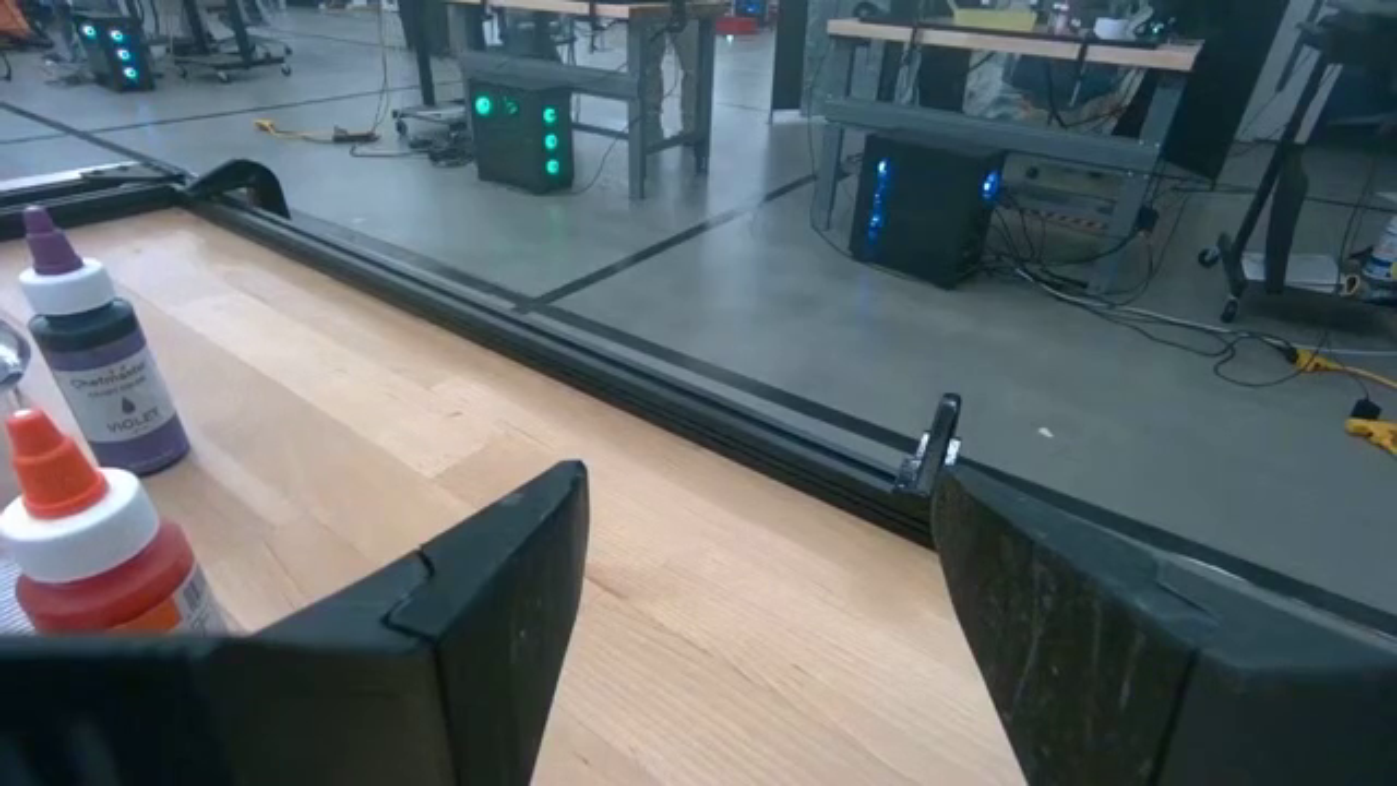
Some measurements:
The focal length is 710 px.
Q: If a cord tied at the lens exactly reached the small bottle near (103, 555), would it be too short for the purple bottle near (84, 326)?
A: yes
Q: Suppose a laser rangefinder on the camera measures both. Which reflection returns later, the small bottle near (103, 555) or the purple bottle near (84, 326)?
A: the purple bottle
